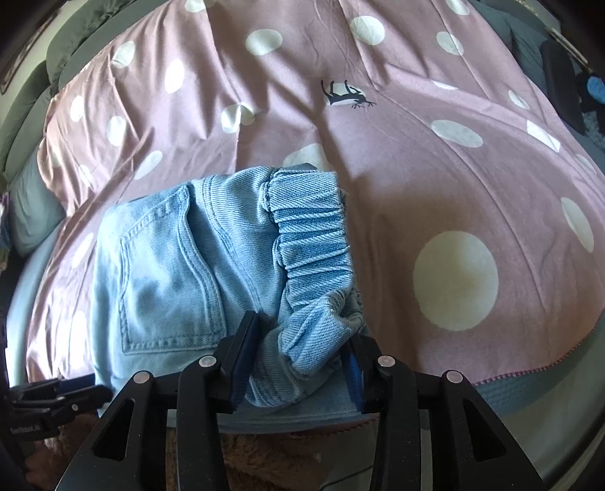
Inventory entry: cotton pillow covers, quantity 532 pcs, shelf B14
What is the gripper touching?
It is touching the light blue denim garment.
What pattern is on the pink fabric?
It has pale round dots of different sizes.
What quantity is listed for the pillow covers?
The listed quantity is 532 pcs.
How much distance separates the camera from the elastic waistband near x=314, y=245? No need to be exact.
Approximately 102 millimeters.
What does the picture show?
A black gripper is at a folded piece of light blue denim clothing lying on a pink dotted cloth, with grey-green cushioned fabric around it.
